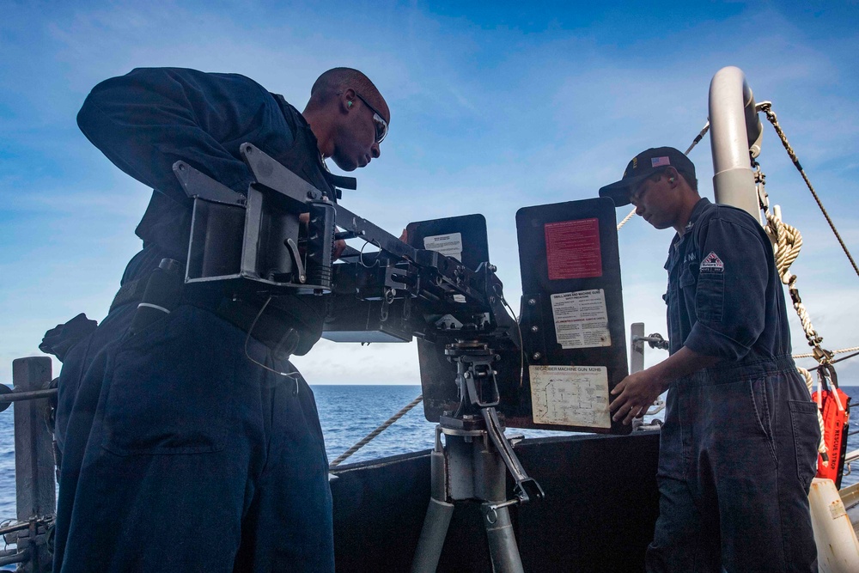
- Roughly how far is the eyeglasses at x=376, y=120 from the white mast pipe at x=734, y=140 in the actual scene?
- ~147.4 cm
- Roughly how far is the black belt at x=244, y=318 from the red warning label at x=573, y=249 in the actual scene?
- ~90.4 cm
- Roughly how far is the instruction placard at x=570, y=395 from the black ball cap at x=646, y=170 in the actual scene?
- ~69.6 cm
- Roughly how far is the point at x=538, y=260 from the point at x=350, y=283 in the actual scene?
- ~73.0 cm
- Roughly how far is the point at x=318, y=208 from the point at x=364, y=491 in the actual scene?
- ~94.8 cm
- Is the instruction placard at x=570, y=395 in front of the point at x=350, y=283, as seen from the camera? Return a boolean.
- false
